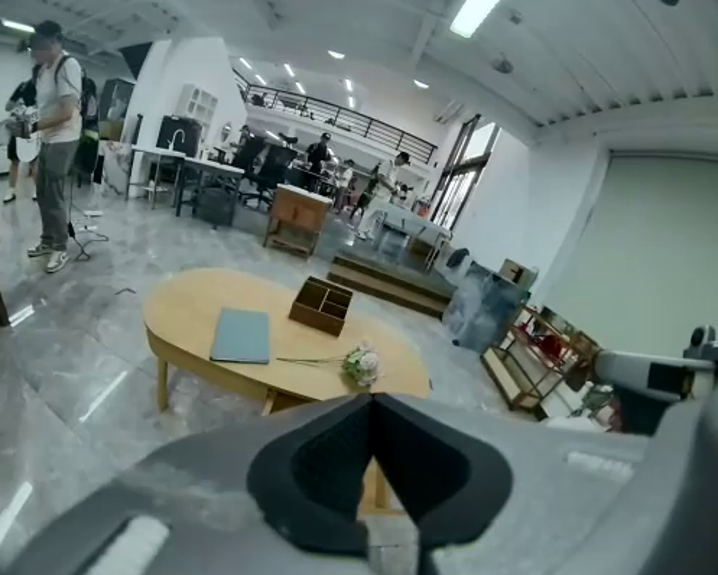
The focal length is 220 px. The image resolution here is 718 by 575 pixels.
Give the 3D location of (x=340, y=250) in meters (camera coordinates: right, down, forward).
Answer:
(-0.234, -0.458, 2.678)

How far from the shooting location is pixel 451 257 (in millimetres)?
2977

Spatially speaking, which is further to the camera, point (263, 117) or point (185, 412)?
point (263, 117)

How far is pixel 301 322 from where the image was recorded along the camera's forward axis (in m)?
0.746

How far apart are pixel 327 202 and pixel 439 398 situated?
2.134m

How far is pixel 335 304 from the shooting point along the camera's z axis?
2.679 ft

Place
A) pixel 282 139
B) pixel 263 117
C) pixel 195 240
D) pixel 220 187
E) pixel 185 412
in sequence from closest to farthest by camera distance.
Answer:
1. pixel 185 412
2. pixel 195 240
3. pixel 220 187
4. pixel 282 139
5. pixel 263 117

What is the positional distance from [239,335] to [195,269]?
44.1 centimetres

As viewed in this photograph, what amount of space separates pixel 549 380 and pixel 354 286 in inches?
77.68

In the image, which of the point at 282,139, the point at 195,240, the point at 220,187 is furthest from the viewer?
the point at 282,139

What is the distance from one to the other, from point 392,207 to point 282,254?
69.69 inches

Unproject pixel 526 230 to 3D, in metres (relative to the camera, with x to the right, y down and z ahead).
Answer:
(1.899, -0.645, 2.059)

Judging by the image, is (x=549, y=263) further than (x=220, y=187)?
No

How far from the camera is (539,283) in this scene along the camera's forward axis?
173.7 centimetres

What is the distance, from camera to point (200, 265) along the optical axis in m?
1.609

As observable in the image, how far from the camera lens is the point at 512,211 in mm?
2372

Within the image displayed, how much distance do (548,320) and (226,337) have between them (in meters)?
2.482

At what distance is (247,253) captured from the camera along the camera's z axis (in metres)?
2.153

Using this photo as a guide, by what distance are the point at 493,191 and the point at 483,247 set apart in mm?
975

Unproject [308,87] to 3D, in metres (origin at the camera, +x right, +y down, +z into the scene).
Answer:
(-1.218, -4.705, 3.975)

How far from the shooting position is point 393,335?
2.951 feet

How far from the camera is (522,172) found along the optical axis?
7.492 ft

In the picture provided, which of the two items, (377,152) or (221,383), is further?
(377,152)
